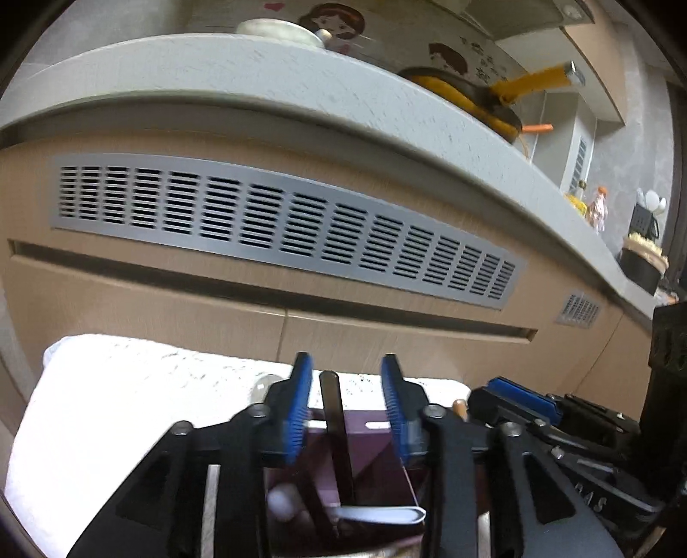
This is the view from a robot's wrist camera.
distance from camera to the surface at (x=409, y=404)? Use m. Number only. 0.086
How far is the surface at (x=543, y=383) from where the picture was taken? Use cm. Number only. 52.9
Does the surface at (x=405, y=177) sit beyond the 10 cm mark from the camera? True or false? true
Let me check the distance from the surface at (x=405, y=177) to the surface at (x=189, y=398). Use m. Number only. 0.304
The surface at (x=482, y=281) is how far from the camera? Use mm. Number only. 305
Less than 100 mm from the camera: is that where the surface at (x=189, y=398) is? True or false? false
